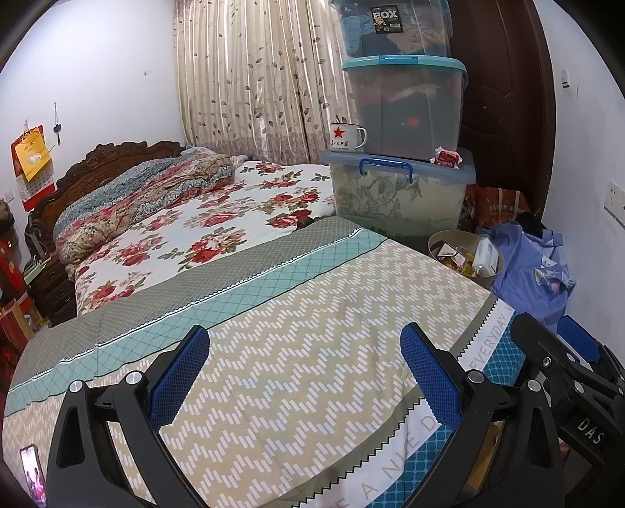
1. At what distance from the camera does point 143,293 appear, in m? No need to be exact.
0.47 meters.
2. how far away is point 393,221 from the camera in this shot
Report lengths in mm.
Maybe 669 millimeters.
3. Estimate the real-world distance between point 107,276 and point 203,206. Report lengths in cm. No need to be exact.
65 centimeters
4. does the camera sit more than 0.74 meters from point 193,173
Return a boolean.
True
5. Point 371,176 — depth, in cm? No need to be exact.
It's roughly 63 centimeters from the lens.
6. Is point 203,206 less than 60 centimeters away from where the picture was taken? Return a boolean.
False
